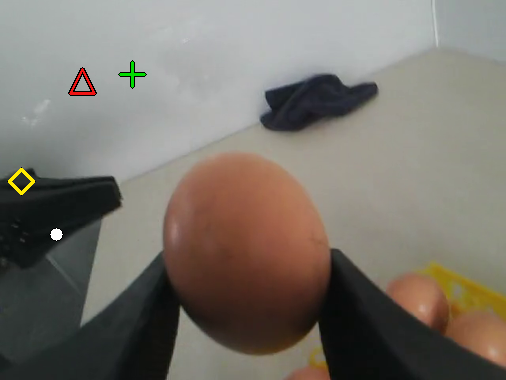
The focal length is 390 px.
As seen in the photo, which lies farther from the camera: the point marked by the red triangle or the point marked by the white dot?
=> The point marked by the red triangle.
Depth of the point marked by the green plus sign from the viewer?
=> 65.8 cm.
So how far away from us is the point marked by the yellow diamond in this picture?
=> 27.8 cm.
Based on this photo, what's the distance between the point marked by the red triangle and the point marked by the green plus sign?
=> 8.0 cm.
